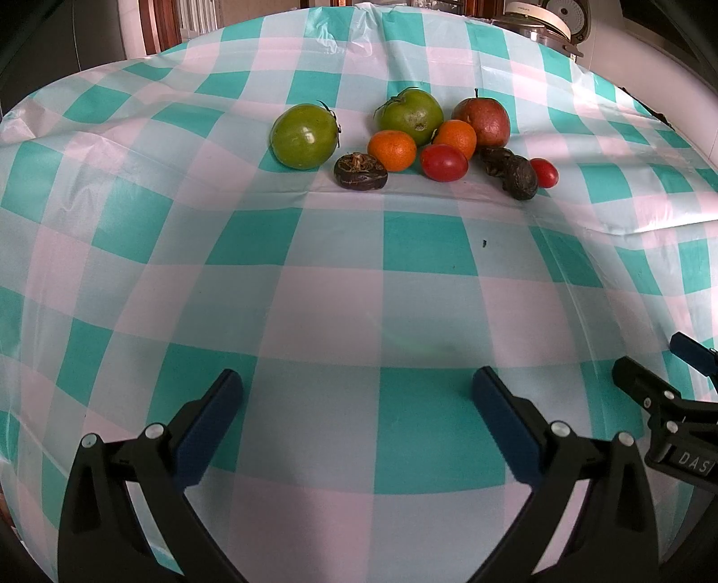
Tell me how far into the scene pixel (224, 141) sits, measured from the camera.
0.187 m.
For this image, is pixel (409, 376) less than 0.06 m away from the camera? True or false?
False.
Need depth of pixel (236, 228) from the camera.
0.174 m.
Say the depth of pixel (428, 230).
0.170 m.
